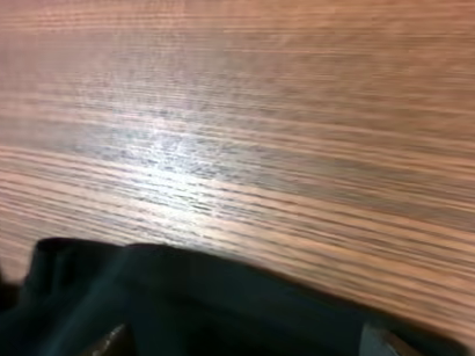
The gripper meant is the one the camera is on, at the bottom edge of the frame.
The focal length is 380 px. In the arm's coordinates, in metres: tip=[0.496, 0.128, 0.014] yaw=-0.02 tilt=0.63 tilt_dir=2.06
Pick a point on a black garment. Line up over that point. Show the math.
Black garment: at (246, 339)
Going straight down, the gripper lands at: (278, 328)
Gap right in the picture ≈ -0.011 m
Gap up in the picture ≈ -0.004 m
Picture right, in the arm's axes = (cos(yaw), sin(yaw)) = (cos(-0.02), sin(-0.02)) = (1.000, -0.020)
Picture up, in the arm's axes = (-sin(yaw), cos(yaw)) = (0.020, 1.000)
Move = gap right * picture right + gap up * picture up = -0.011 * (1.000, -0.020) + (-0.004) * (0.020, 1.000) = (-0.011, -0.004) m
Target = tip + move = (0.496, 0.128) + (-0.011, -0.004) = (0.485, 0.124) m
Distance to move = sqrt((-0.011)^2 + (-0.004)^2) = 0.012 m
Lined up to begin with (within 0.02 m)? 0.012 < 0.02, so yes
